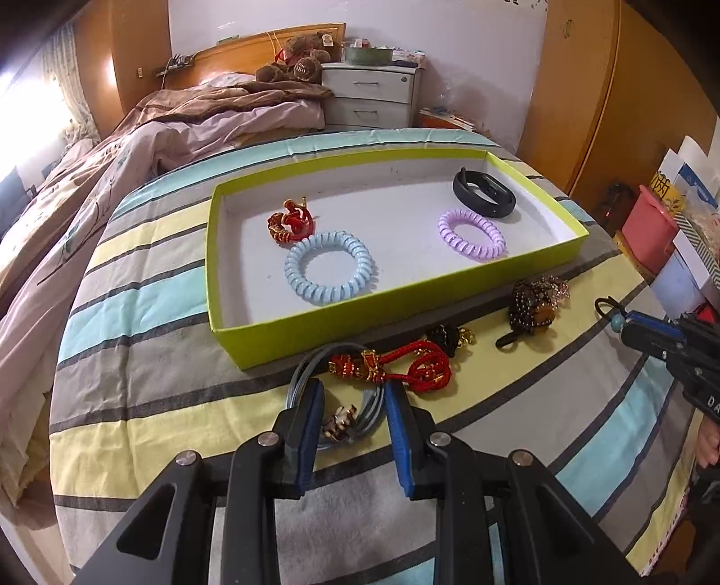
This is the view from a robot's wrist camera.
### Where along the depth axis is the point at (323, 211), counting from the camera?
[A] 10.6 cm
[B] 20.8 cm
[B] 20.8 cm

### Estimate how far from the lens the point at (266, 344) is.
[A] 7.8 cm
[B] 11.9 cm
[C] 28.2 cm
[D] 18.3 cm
[B] 11.9 cm

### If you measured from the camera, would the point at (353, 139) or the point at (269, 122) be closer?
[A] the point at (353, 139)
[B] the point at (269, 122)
[A] the point at (353, 139)

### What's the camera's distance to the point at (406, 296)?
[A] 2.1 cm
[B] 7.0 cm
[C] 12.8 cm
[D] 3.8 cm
[C] 12.8 cm

